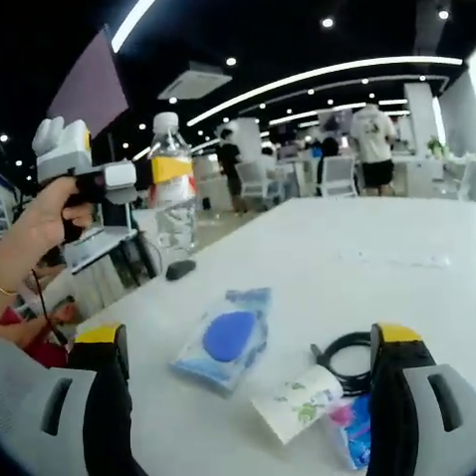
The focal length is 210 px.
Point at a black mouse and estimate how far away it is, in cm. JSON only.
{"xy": [180, 268], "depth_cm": 57.7}
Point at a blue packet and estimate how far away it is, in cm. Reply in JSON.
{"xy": [223, 337], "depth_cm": 31.3}
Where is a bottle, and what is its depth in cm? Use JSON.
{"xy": [171, 199], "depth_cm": 23.1}
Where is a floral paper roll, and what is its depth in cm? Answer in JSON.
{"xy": [298, 403], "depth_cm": 14.2}
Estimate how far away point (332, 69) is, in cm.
279.4
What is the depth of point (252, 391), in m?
0.217
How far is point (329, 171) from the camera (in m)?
2.201
